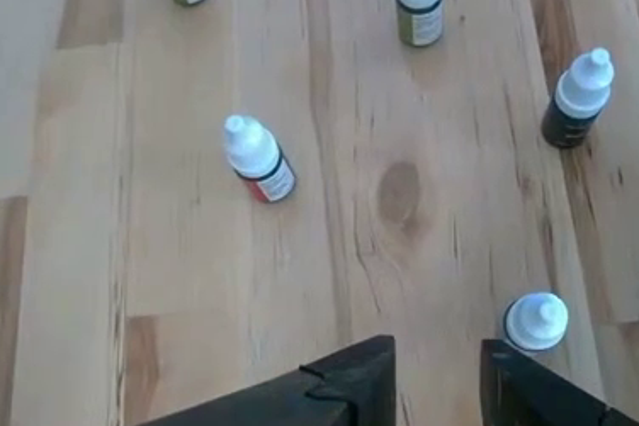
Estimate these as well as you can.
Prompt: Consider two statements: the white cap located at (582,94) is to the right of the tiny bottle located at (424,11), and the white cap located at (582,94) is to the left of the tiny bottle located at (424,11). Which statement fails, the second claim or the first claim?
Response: the second claim

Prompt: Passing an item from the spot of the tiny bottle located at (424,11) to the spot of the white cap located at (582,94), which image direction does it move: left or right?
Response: right

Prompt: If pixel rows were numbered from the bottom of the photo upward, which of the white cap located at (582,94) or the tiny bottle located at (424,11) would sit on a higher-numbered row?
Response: the tiny bottle

